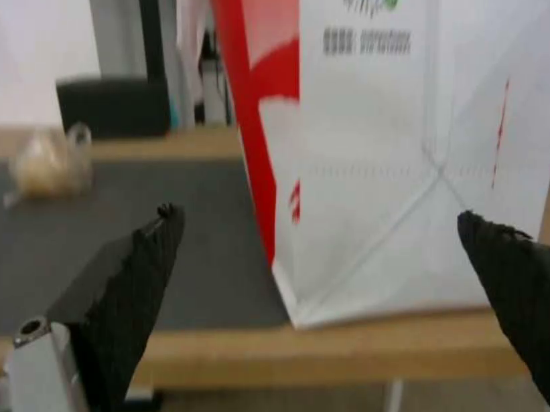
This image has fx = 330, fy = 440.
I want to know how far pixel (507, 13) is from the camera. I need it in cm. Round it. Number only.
21
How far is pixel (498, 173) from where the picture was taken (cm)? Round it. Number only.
24
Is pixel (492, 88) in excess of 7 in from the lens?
yes
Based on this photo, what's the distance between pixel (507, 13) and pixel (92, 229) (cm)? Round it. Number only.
46
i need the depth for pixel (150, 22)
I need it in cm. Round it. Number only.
94
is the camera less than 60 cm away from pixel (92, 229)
yes
